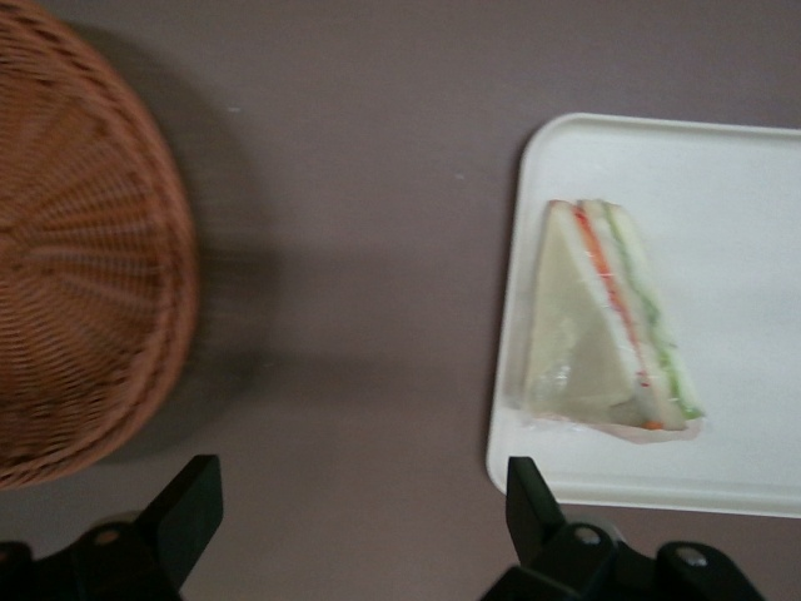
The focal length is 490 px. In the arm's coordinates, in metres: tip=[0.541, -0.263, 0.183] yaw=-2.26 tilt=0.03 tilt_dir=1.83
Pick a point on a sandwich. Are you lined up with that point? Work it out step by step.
Sandwich: at (605, 362)
Where the gripper would land: (388, 335)
Error right in the picture: about 0.125 m
Error up in the picture: about -0.002 m
Picture right, in the arm's axes = (cos(yaw), sin(yaw)) = (cos(-2.26), sin(-2.26)) = (-0.636, -0.772)
Picture up, in the arm's axes = (-sin(yaw), cos(yaw)) = (0.772, -0.636)
Move = error right * picture right + error up * picture up = 0.125 * (-0.636, -0.772) + (-0.002) * (0.772, -0.636) = (-0.081, -0.095) m
New position = tip + move = (0.541, -0.263) + (-0.081, -0.095) = (0.460, -0.358) m
Distance to move = sqrt((-0.081)^2 + (-0.095)^2) = 0.125 m
Lined up (within 0.02 m)? 0.125 >= 0.02, so no
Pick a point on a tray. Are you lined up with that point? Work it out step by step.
Tray: at (710, 193)
Where the gripper would land: (388, 335)
Error right in the picture: about 0.210 m
Error up in the picture: about 0.093 m
Picture right, in the arm's axes = (cos(yaw), sin(yaw)) = (cos(-2.26), sin(-2.26)) = (-0.636, -0.772)
Picture up, in the arm's axes = (-sin(yaw), cos(yaw)) = (0.772, -0.636)
Move = error right * picture right + error up * picture up = 0.210 * (-0.636, -0.772) + 0.093 * (0.772, -0.636) = (-0.062, -0.221) m
New position = tip + move = (0.541, -0.263) + (-0.062, -0.221) = (0.479, -0.484) m
Distance to move = sqrt((-0.062)^2 + (-0.221)^2) = 0.230 m
Lined up (within 0.02 m)? 0.230 >= 0.02, so no
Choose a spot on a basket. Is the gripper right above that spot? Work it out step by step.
Basket: at (98, 259)
Where the gripper would land: (388, 335)
Error right in the picture: about -0.184 m
Error up in the picture: about 0.057 m
Picture right, in the arm's axes = (cos(yaw), sin(yaw)) = (cos(-2.26), sin(-2.26)) = (-0.636, -0.772)
Picture up, in the arm's axes = (-sin(yaw), cos(yaw)) = (0.772, -0.636)
Move = error right * picture right + error up * picture up = -0.184 * (-0.636, -0.772) + 0.057 * (0.772, -0.636) = (0.161, 0.106) m
New position = tip + move = (0.541, -0.263) + (0.161, 0.106) = (0.702, -0.157) m
Distance to move = sqrt(0.161^2 + 0.106^2) = 0.193 m
Lined up (within 0.02 m)? 0.193 >= 0.02, so no
